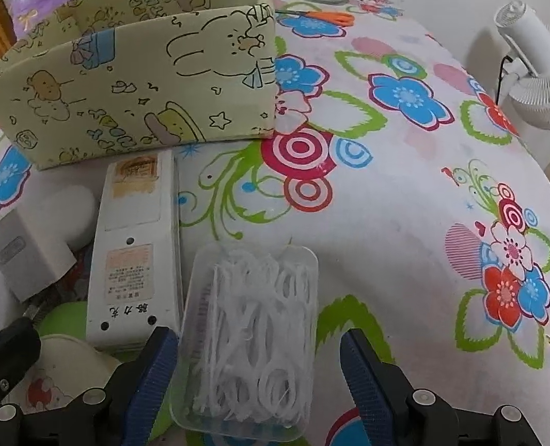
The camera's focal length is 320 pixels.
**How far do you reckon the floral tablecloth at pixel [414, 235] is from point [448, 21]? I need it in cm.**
67.0

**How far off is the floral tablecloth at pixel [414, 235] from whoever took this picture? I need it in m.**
0.176

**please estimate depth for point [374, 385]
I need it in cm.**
7.5

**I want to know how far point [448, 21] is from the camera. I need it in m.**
0.534

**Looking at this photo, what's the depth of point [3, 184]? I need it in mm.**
205

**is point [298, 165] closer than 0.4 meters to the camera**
yes

